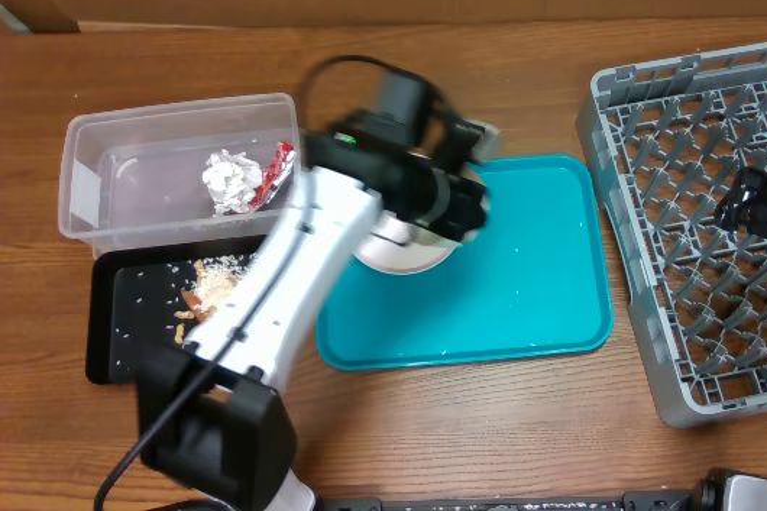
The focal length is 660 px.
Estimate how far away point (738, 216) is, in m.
0.67
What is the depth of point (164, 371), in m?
0.42
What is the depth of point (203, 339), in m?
0.43
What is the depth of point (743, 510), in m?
0.64
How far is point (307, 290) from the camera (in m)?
0.47
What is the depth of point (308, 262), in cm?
47.7
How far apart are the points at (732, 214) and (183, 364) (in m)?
0.53
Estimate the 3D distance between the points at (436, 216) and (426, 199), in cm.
3.3
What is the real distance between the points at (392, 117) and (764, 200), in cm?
36.8
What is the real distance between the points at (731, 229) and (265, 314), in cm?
46.6
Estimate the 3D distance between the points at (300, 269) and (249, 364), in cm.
7.8
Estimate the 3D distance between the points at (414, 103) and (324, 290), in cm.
19.9
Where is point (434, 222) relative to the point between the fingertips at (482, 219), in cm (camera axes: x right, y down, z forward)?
-5.3, 0.7, -9.0
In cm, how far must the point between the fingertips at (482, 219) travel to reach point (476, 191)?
11.1
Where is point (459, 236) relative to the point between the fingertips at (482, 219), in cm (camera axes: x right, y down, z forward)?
-2.7, 2.3, -10.6
